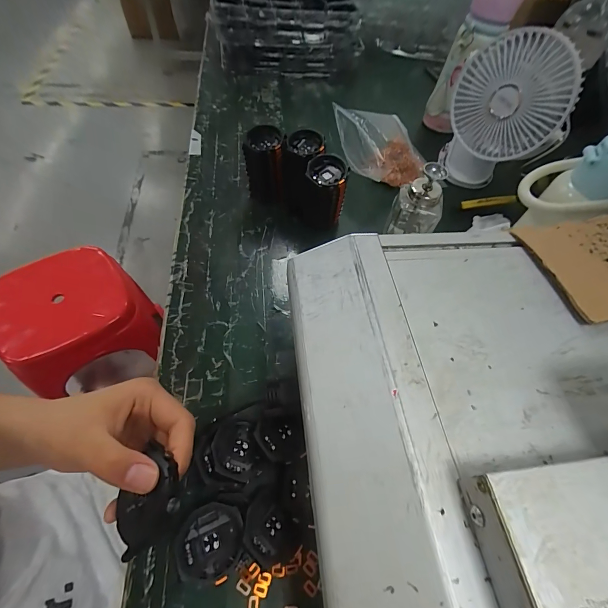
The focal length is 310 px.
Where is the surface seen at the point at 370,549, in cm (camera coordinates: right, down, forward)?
(3.2, 11.8, 15.1)

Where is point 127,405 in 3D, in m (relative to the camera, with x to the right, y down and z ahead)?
(-0.120, 0.069, 0.212)

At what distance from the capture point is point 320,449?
0.183 metres

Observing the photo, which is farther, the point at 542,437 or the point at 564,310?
the point at 564,310

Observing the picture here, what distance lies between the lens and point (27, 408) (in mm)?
222

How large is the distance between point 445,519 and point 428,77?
1.056 metres

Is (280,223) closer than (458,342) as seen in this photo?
No

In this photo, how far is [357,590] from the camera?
0.477 ft

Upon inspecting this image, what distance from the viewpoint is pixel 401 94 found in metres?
0.871

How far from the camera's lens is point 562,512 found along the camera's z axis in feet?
0.435

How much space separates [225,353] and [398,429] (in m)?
0.216

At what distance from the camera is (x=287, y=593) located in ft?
0.775

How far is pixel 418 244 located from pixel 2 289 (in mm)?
886

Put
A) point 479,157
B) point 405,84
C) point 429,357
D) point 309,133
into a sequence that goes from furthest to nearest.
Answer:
point 405,84 > point 479,157 > point 309,133 > point 429,357

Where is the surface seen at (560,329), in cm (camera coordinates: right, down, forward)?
(17.3, 1.7, 21.2)

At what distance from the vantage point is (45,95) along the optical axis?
200.1 cm

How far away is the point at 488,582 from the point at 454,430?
62 millimetres

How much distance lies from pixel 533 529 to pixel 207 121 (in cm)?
70.0

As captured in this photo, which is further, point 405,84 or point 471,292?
point 405,84

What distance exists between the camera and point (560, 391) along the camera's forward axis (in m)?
0.187

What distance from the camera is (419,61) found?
815 millimetres

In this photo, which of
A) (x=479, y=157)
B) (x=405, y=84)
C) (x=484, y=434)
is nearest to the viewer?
(x=484, y=434)

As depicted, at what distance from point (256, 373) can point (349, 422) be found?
0.163 meters
